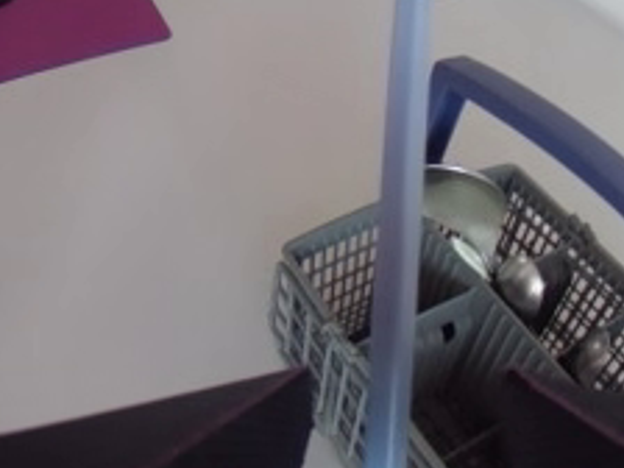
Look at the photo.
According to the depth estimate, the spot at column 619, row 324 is 29.0 cm from the camera.
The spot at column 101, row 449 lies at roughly 7.3 cm from the camera.
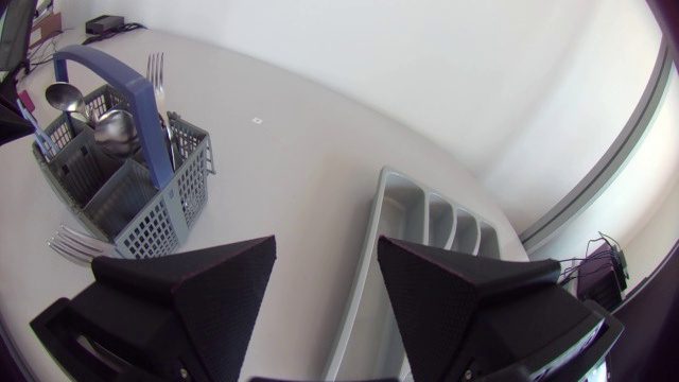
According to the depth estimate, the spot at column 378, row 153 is 49.1 cm from the camera.
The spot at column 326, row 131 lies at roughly 48.3 cm from the camera.
